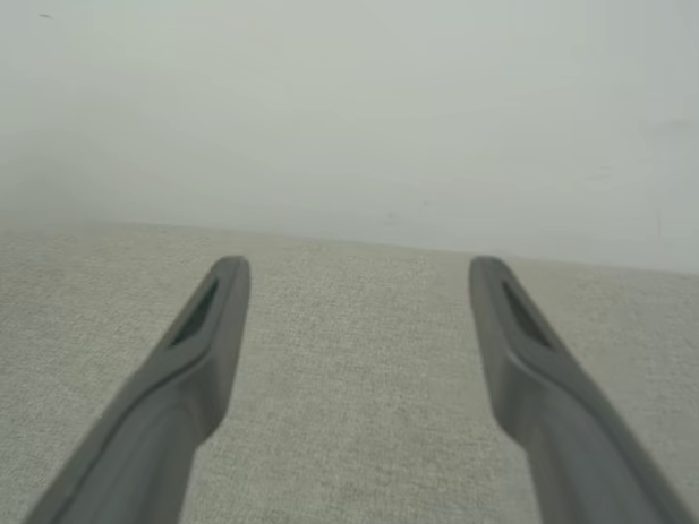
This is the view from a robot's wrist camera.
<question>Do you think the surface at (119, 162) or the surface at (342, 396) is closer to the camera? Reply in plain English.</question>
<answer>The surface at (342, 396), I think.</answer>
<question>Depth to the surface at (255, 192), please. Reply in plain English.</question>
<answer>Approximately 63.2 cm.</answer>
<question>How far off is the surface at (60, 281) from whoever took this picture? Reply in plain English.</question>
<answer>40.9 cm, roughly.</answer>
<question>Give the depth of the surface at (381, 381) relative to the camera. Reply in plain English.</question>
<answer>Estimated at 30.9 cm.</answer>
